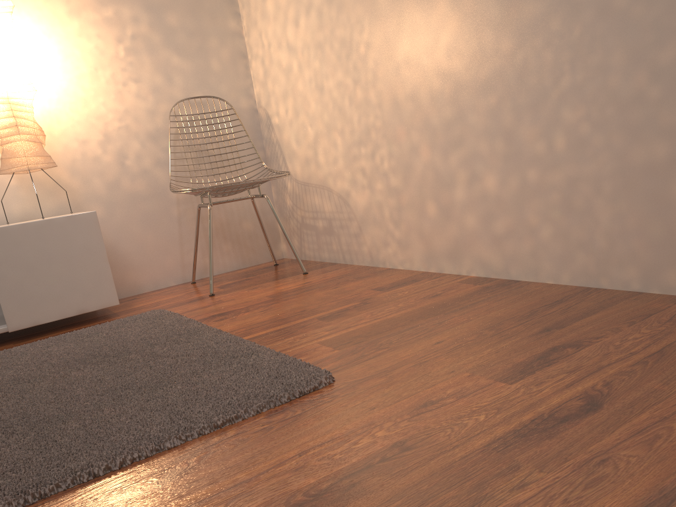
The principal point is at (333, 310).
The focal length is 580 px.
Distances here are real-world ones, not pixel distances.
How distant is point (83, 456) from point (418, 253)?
1592 millimetres

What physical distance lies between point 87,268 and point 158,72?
3.67 feet

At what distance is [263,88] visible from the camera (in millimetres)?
3034

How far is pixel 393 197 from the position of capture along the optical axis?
2404 millimetres

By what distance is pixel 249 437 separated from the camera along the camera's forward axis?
1.11 meters

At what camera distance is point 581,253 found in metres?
1.75

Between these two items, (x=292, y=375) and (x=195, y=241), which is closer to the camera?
(x=292, y=375)

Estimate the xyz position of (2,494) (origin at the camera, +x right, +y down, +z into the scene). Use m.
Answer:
(-0.57, 0.32, 1.00)

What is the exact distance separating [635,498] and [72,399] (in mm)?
1228

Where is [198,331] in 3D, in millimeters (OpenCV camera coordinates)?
(-439, 70, 1887)

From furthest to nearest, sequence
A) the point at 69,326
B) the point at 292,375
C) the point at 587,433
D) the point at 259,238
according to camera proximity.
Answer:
the point at 259,238
the point at 69,326
the point at 292,375
the point at 587,433

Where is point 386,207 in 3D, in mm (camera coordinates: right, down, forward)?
(223, -432, 2456)

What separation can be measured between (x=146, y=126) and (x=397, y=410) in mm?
2273

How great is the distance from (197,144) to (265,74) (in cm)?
51

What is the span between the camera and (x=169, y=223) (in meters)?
2.95

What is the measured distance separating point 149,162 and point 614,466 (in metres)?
2.59

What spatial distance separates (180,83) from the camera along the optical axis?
290cm

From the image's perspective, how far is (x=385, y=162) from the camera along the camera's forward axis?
2.38 m

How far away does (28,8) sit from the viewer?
98.7 inches

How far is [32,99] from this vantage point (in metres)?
2.34

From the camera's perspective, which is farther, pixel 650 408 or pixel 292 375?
pixel 292 375

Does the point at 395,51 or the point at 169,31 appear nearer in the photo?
the point at 395,51

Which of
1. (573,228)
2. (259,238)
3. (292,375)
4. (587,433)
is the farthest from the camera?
(259,238)
